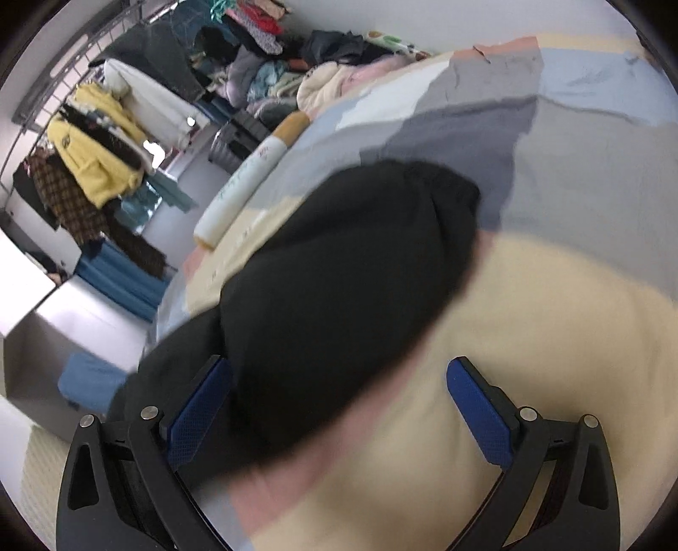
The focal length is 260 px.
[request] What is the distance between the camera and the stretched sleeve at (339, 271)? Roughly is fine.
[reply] Around 14 cm.
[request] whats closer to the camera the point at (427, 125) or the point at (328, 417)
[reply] The point at (328, 417).
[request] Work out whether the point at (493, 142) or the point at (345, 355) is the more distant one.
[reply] The point at (493, 142).
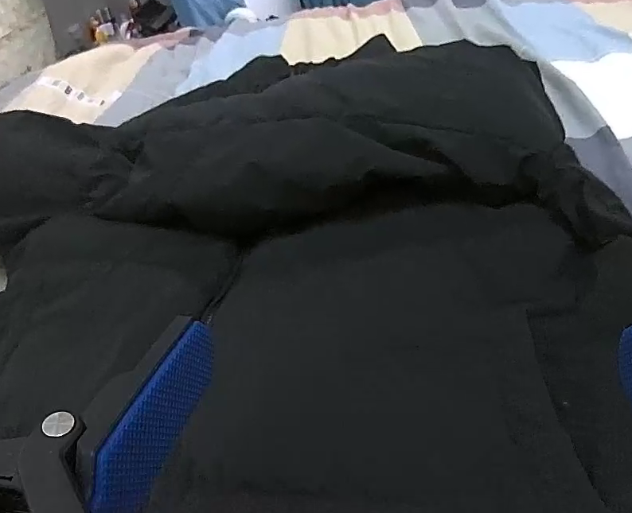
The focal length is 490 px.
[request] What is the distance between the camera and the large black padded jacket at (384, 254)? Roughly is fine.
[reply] Around 30 cm.
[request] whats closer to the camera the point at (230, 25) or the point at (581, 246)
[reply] The point at (581, 246).
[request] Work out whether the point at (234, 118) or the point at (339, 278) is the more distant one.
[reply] The point at (234, 118).
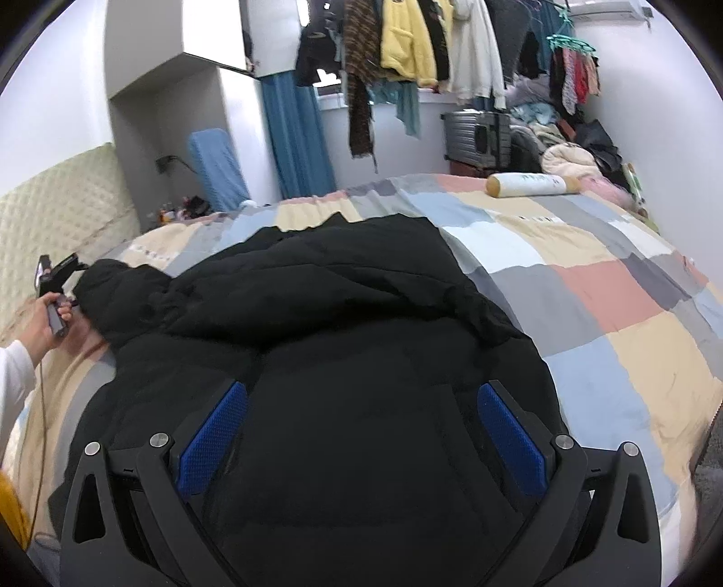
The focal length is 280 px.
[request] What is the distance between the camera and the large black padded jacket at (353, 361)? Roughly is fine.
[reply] Around 25 cm.
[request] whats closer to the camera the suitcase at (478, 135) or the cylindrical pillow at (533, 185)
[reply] The cylindrical pillow.
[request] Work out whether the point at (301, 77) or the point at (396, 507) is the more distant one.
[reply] The point at (301, 77).
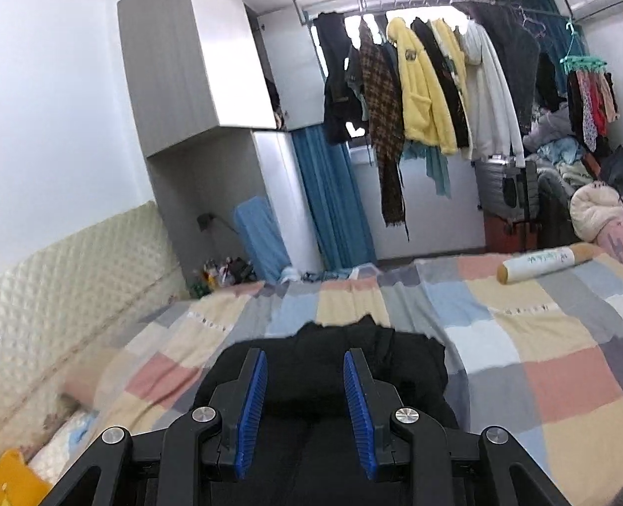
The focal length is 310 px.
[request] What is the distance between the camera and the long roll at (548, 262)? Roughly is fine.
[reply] Around 79 cm.
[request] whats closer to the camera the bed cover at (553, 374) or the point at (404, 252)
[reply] The bed cover at (553, 374).
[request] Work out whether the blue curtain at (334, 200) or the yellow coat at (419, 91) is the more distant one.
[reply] The blue curtain.
